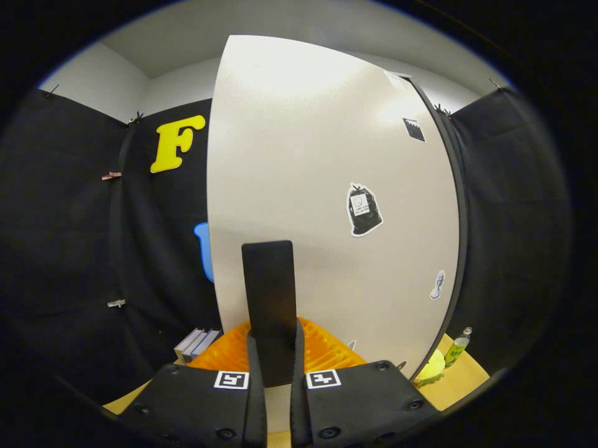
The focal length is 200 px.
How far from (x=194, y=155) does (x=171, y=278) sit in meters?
0.595

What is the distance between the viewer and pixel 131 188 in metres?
0.688

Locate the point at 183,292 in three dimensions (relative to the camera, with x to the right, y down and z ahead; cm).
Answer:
(-46.5, 31.7, 69.1)

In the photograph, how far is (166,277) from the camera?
68.1 cm

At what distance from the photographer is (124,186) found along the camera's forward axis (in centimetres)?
68.1

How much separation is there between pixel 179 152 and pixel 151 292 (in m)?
0.720

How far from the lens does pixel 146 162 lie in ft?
2.321

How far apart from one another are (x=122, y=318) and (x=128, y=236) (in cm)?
45.2

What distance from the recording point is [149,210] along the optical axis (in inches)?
27.69

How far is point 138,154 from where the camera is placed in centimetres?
70.3

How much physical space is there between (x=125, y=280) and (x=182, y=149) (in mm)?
724

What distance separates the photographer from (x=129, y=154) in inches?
27.43

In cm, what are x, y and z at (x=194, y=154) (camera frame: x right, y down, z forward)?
(-42.8, -34.3, 72.5)

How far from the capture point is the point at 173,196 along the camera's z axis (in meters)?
0.717

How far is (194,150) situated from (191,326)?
876 millimetres

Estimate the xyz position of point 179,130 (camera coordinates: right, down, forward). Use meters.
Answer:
(-0.529, -0.502, 0.720)

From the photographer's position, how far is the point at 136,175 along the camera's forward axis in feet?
2.290

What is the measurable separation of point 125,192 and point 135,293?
1.756ft
